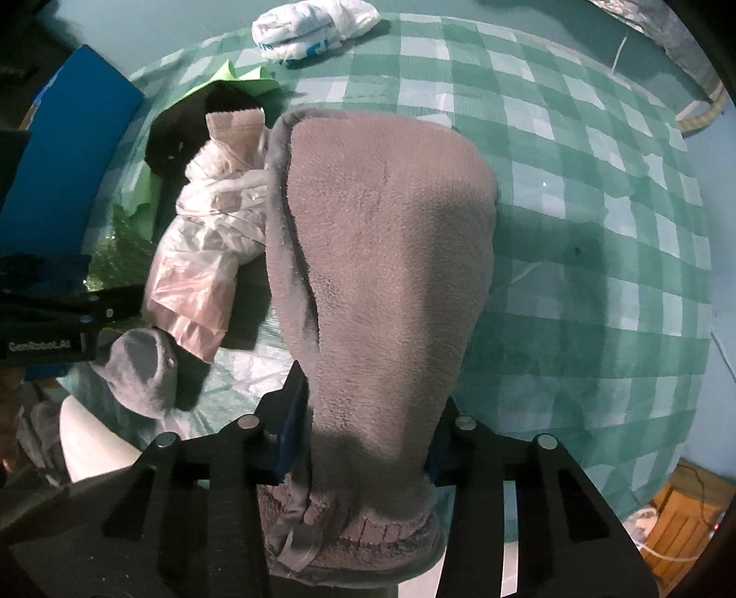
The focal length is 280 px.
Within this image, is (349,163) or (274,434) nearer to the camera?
(274,434)

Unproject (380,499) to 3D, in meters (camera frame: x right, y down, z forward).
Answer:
(0.008, 0.069, 0.079)

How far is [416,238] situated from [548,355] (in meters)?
0.100

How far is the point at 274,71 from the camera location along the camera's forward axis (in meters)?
0.153

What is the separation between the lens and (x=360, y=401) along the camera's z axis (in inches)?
3.17

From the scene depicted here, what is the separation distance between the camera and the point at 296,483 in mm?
82

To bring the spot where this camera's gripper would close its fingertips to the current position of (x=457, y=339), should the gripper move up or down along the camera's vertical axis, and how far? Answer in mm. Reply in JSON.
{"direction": "up", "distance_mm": 24}

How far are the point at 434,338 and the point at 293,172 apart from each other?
0.251 feet

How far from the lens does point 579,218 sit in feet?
0.400

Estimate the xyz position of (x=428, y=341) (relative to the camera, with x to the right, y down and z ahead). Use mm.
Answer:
(21, 13, 80)

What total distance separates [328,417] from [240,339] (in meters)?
0.078

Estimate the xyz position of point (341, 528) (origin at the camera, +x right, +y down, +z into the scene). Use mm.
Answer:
(-6, 86, 80)

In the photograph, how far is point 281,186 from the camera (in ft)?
0.322

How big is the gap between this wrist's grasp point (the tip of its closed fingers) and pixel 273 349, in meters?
0.045

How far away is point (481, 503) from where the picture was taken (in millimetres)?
45

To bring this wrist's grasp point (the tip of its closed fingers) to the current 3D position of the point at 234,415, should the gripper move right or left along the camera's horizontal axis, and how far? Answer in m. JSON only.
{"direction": "left", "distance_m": 0.068}

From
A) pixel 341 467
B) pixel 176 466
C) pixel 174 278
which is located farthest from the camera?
pixel 174 278

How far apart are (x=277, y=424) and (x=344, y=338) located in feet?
0.110

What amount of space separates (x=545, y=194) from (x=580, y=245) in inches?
1.38

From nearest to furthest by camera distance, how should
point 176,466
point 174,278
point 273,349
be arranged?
point 176,466, point 174,278, point 273,349

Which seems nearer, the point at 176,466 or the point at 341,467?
the point at 176,466

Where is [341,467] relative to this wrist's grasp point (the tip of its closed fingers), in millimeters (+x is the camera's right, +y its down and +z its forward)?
(-6, 19, -48)

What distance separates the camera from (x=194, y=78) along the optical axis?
164 mm

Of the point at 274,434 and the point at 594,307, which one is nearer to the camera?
the point at 274,434

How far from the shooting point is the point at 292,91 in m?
0.149

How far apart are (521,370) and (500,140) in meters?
0.128

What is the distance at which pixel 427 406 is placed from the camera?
7.8 cm
